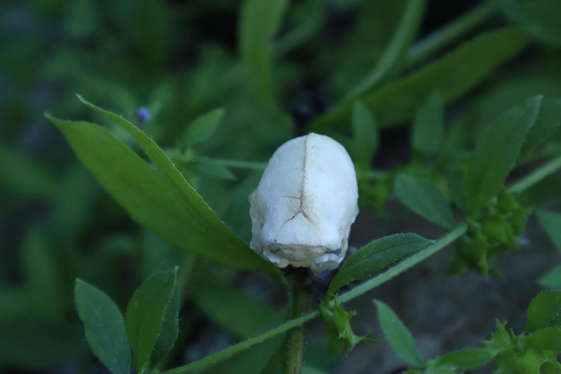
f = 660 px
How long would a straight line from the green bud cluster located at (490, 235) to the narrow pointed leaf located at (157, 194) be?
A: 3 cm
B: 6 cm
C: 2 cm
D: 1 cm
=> B
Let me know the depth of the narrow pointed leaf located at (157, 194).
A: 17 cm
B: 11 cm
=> B
